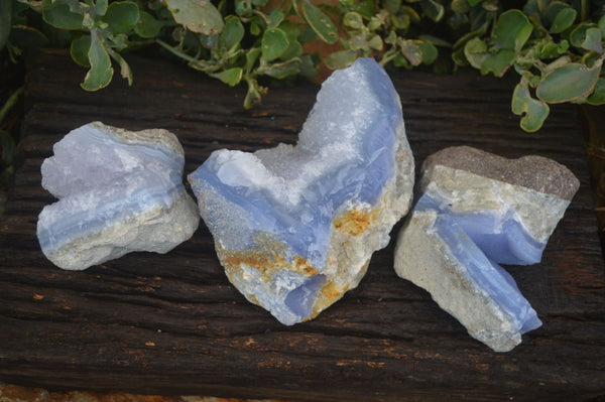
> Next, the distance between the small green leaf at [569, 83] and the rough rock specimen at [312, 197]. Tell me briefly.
Just about 13.4 centimeters.
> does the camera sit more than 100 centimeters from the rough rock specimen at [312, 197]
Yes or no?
No
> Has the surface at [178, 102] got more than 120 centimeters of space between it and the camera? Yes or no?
No
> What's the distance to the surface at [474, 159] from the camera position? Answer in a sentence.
It's roughly 48.3 centimeters from the lens.
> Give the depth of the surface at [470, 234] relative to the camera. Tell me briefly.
47.3 centimeters from the camera.
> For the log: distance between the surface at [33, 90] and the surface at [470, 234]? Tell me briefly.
roughly 22.6 centimeters
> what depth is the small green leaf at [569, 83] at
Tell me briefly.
Looks like 48.2 centimeters.
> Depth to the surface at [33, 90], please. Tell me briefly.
Roughly 51.9 centimeters from the viewpoint.
